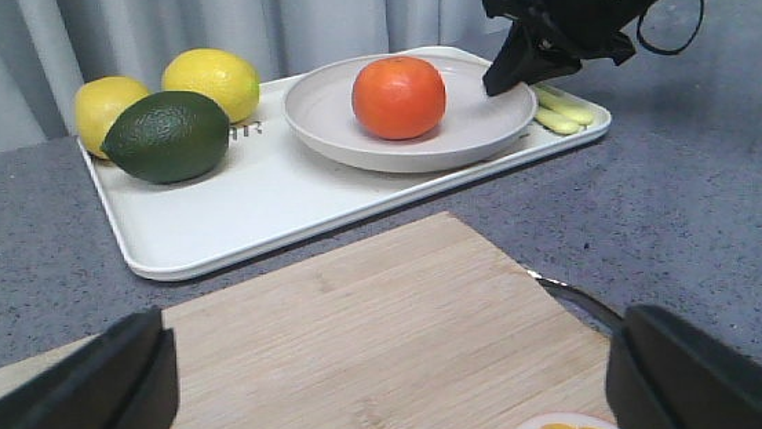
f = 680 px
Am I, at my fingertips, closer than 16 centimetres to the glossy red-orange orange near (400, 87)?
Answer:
no
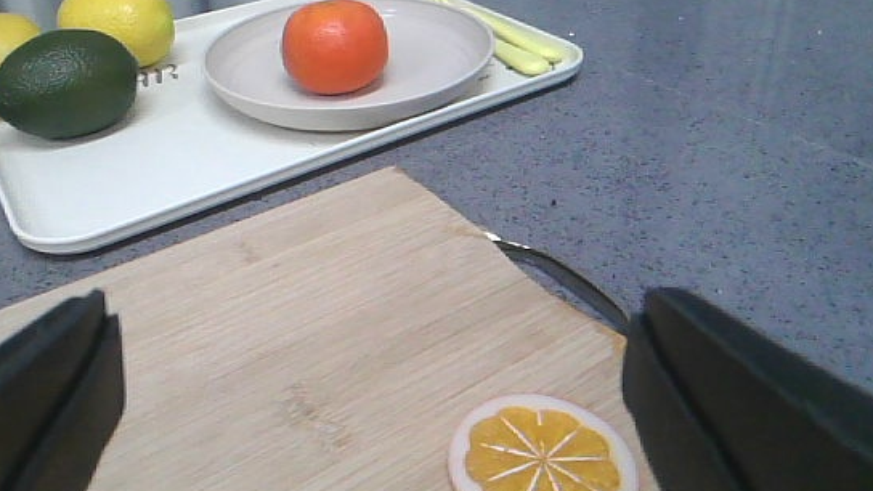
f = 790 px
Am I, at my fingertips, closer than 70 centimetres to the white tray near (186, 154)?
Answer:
yes
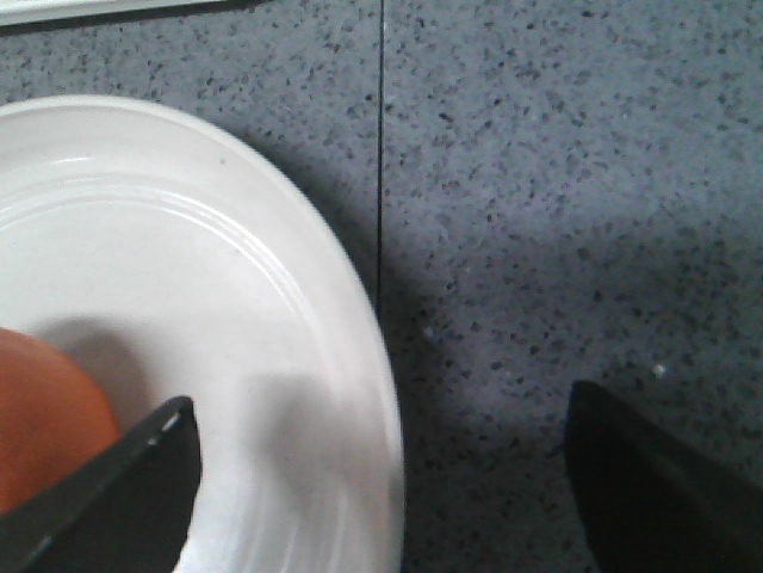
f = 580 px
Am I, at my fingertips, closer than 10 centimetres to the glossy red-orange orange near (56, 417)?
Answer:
yes
